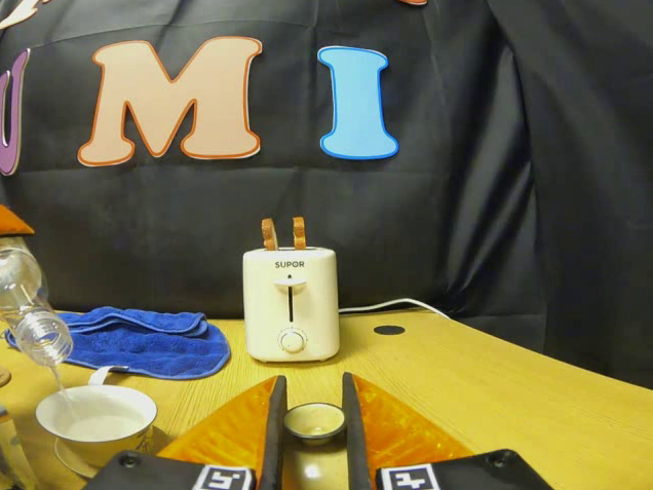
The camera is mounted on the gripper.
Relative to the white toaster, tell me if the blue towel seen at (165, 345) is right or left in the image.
Left.
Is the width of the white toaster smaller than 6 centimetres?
No.
